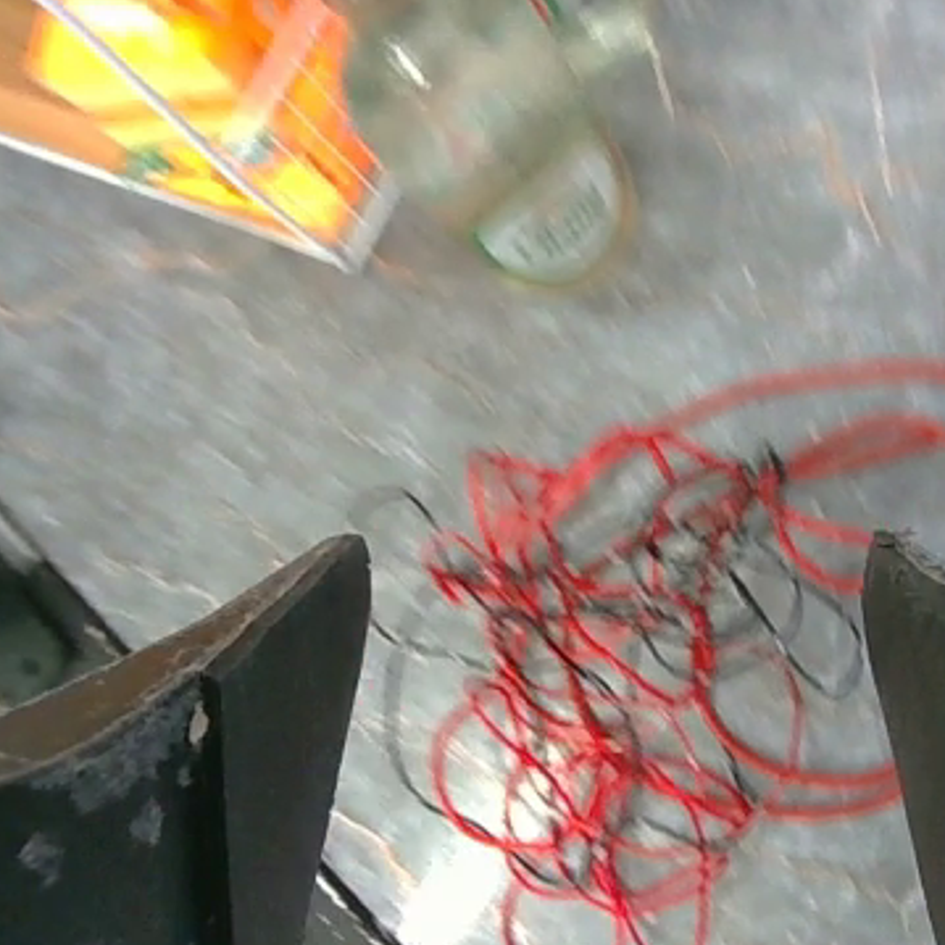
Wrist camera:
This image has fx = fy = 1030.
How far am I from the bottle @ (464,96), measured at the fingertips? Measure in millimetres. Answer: I'd put it at 175mm.
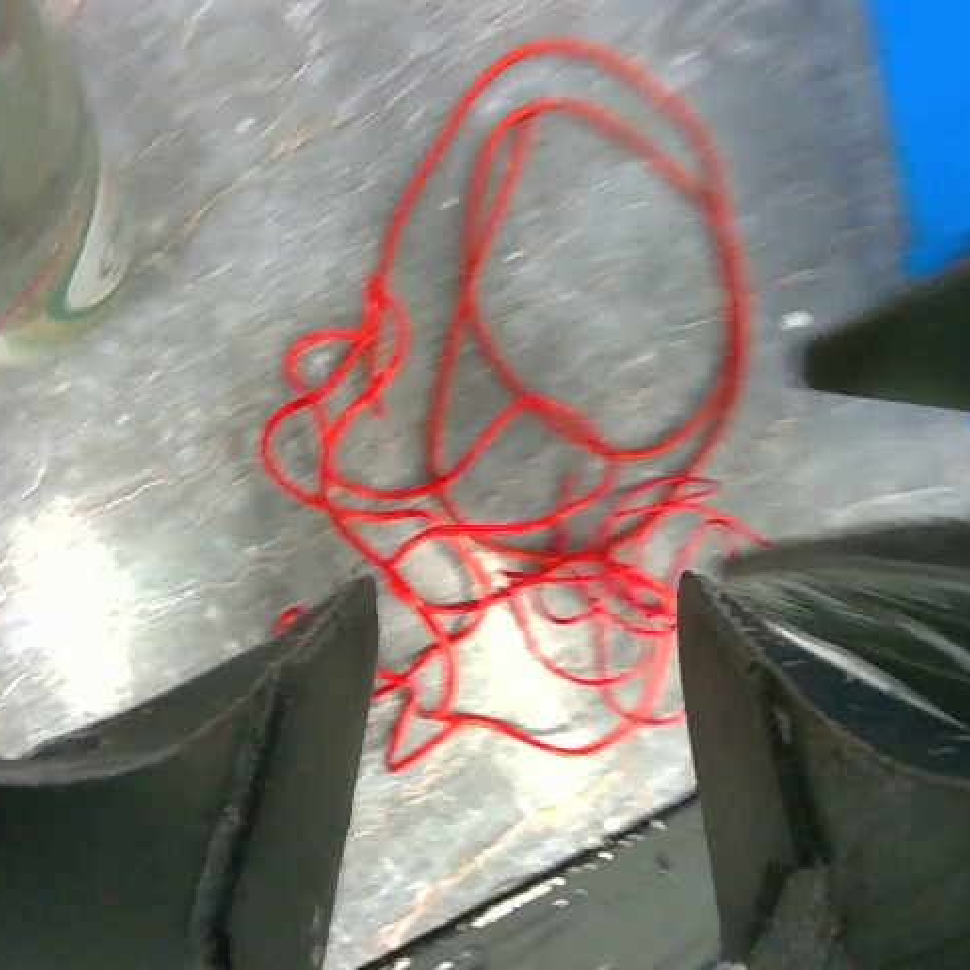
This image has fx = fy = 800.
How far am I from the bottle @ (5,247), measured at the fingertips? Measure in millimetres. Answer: I'd put it at 105mm.
